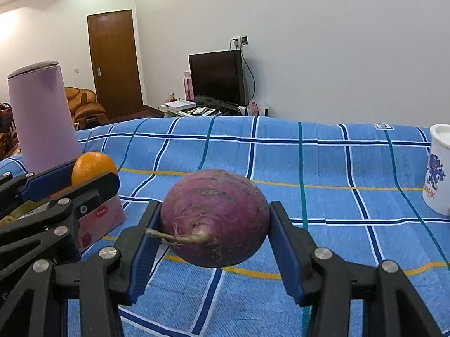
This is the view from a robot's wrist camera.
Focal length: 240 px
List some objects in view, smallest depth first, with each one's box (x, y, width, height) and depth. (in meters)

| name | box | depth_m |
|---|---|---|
| orange fruit | [71, 152, 47, 35] | 0.154 |
| light purple cylindrical container | [8, 61, 73, 112] | 0.372 |
| black television | [189, 50, 59, 59] | 1.989 |
| brown leather sofa | [65, 87, 43, 42] | 3.207 |
| brown wooden door | [87, 10, 56, 108] | 3.816 |

